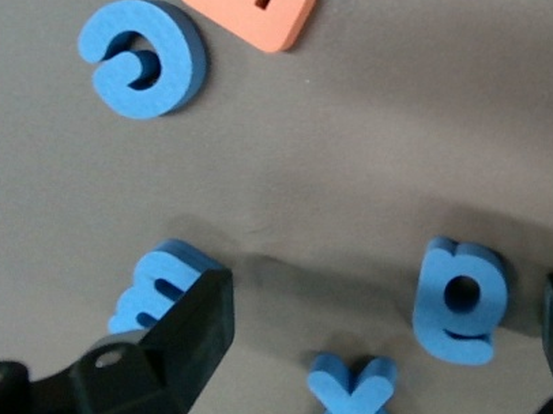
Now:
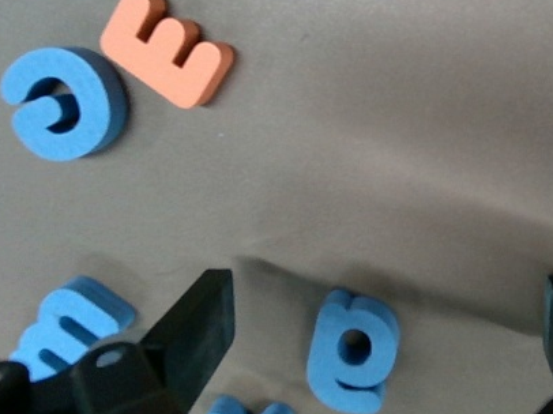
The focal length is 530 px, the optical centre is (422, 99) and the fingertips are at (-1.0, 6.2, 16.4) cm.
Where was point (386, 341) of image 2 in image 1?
[496, 285]
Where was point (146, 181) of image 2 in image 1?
[231, 136]
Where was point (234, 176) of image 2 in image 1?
[323, 124]
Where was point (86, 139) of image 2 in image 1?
[169, 94]
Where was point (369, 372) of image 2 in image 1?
[479, 320]
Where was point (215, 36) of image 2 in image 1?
out of view
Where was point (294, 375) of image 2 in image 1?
[396, 328]
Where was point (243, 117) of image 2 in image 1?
[329, 61]
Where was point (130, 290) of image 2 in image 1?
[221, 251]
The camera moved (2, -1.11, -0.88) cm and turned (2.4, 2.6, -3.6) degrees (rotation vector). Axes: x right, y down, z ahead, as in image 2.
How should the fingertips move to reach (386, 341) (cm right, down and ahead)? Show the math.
Same point in image 1: (496, 285)
Lens distortion: small
With the camera's turn undone = (496, 285) rotated by (-2.4, -2.6, 3.6) degrees = (460, 313)
Shift in x = 460 - 386 = 74 px
Pixels from centre = 460 - 422 = 38 px
Depth = (focal length * move right - pixels from centre * move ahead) / shift = (530 * 2 - 38 * (-0.88)) / 74 = (1060 - (-33.44)) / 74 = 1093.44 / 74 = 14.8 cm
Right of the camera = (x - centre x) * depth / focal length = (386 - 422) * 14.8 / 530 = -1.0 cm
Down from the camera = (y - centre y) * depth / focal length = (341 - 99) * 14.8 / 530 = 6.8 cm
From the fingertips = (right, down, depth) - fingertips = (-1.0, 6.8, 14.8) - (-1.0, 6.2, 16.4) = (0.0, 0.6, -1.6) cm
Would closing now pinch that exact spot? yes
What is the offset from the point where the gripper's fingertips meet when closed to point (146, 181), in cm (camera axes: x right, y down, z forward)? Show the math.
Same point in image 1: (231, 136)
Lens distortion: small
With the camera's turn undone = (231, 136) rotated by (-2.4, -2.6, 3.6) degrees = (200, 146)
Shift in x = 200 - 146 = 54 px
Pixels from centre = 200 - 422 = -222 px
Depth = (focal length * move right - pixels from centre * move ahead) / shift = (530 * 2 - (-222) * (-0.88)) / 54 = (1060 - 195.36) / 54 = 864.64 / 54 = 16.0 cm
Right of the camera = (x - centre x) * depth / focal length = (146 - 422) * 16.0 / 530 = -8.3 cm
Down from the camera = (y - centre y) * depth / focal length = (181 - 99) * 16.0 / 530 = 2.5 cm
From the fingertips = (right, down, depth) - fingertips = (-8.3, 2.5, 16.0) - (-1.0, 6.2, 16.4) = (-7.3, -3.7, -0.4) cm
Would closing now pinch that exact spot? no
